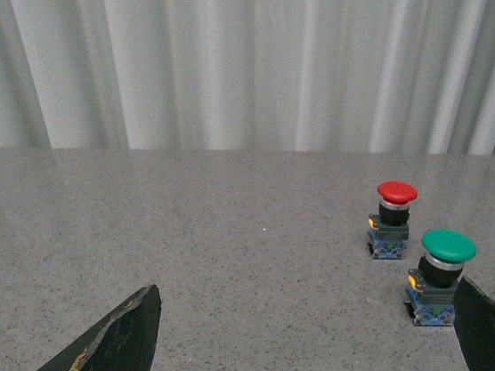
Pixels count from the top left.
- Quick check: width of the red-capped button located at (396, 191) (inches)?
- 1.4in
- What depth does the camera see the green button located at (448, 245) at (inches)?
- 10.3in
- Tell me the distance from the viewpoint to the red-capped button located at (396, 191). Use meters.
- 0.342m
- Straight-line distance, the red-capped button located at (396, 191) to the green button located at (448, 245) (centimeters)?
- 9.3cm
